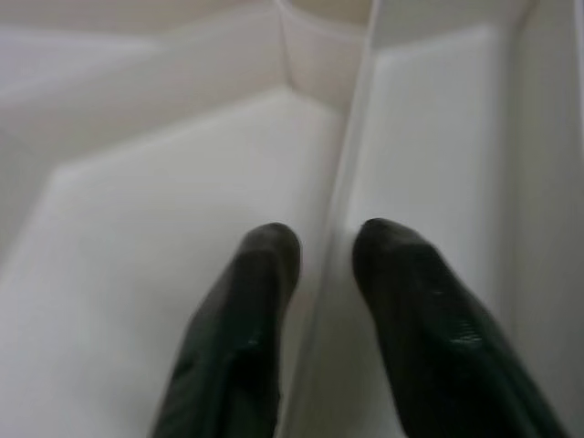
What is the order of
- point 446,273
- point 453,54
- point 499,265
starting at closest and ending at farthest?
1. point 446,273
2. point 499,265
3. point 453,54

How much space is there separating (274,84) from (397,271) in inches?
4.33

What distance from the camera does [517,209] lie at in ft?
0.363

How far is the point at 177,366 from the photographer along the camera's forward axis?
0.212 ft

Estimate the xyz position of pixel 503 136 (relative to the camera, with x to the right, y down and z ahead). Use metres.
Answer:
(0.071, -0.028, 0.125)

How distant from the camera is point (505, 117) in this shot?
0.126 m

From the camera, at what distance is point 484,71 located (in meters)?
0.131

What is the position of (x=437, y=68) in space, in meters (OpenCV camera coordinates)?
(0.052, -0.054, 0.134)

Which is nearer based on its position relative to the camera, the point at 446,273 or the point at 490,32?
the point at 446,273

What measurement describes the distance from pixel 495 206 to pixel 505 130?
0.033 m

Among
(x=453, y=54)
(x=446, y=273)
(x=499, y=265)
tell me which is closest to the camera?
(x=446, y=273)

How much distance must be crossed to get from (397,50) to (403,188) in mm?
58

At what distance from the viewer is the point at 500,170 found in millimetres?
119

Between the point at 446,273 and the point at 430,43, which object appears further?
the point at 430,43

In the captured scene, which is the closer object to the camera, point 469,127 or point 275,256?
point 275,256

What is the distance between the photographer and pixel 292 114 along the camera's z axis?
0.151 metres

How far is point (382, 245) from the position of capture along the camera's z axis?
0.269 feet

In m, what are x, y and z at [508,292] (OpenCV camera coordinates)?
(0.056, 0.019, 0.097)

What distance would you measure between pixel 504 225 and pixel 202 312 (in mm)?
88

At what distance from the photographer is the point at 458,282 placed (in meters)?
0.067

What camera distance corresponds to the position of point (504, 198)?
0.370ft

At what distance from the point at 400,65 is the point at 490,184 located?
0.055m

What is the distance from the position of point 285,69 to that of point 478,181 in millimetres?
86
